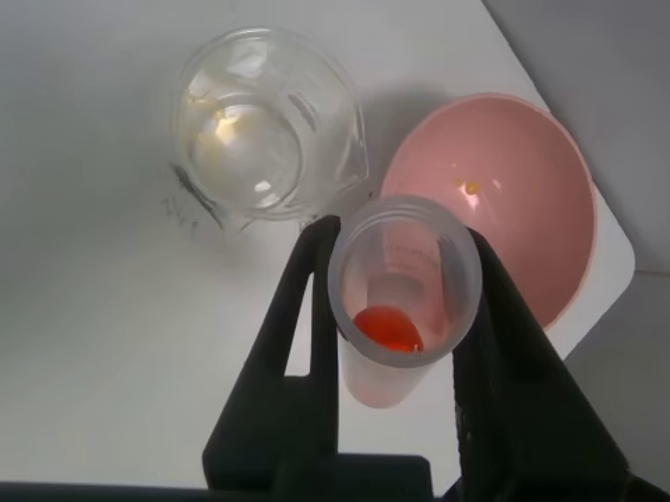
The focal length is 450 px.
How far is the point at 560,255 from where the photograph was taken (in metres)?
0.293

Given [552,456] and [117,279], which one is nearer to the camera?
[552,456]

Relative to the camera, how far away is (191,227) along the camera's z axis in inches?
11.12

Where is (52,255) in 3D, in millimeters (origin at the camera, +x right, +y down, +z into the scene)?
(-160, 3, 262)

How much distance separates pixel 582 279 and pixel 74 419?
1.046 ft

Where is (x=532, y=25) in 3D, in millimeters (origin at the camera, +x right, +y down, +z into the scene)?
(139, -159, 313)

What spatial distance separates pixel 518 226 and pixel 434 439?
17.2cm

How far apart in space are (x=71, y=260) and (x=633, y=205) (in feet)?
1.335

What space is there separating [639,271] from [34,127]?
0.483m

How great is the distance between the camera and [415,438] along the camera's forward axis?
336 mm

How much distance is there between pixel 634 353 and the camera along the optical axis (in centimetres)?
43.9

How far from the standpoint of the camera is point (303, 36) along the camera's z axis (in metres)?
0.296

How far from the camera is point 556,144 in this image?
0.276 meters

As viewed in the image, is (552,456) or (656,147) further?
(656,147)

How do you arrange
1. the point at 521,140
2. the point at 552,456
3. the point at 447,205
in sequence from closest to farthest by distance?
the point at 552,456
the point at 521,140
the point at 447,205

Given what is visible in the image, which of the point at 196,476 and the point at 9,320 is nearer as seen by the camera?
the point at 9,320

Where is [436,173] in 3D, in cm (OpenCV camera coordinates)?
(7.0, -5.4, 31.2)

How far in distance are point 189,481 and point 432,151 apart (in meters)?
0.265

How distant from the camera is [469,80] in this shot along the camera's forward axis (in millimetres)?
333

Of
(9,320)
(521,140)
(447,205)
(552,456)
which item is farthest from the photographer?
(447,205)

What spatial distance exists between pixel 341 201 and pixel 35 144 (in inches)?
7.06

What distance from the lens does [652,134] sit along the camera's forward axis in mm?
300

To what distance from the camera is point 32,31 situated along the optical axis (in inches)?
9.98
